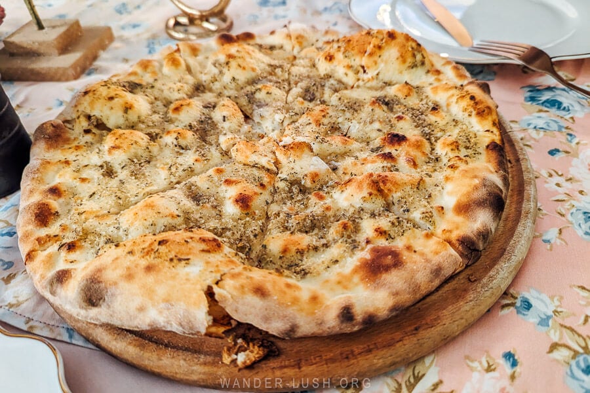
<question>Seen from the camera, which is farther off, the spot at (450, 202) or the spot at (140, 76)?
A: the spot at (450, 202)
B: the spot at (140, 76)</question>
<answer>B</answer>
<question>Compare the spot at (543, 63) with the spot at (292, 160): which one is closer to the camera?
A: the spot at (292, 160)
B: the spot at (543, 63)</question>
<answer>A</answer>
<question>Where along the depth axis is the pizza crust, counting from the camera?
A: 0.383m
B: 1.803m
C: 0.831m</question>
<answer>A</answer>
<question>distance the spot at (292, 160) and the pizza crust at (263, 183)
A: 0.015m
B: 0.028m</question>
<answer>B</answer>
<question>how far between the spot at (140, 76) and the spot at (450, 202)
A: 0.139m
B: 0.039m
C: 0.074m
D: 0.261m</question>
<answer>D</answer>
